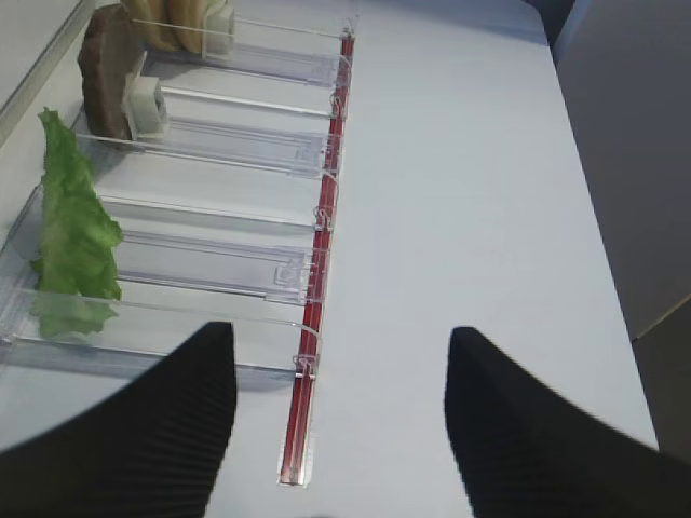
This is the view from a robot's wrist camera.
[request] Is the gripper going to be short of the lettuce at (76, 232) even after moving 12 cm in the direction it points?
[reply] Yes
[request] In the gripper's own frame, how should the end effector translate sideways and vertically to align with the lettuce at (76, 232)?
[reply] Left: 15.5 cm, down: 3.8 cm
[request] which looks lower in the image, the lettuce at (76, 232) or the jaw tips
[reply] The jaw tips
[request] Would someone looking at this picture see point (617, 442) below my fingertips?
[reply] Yes
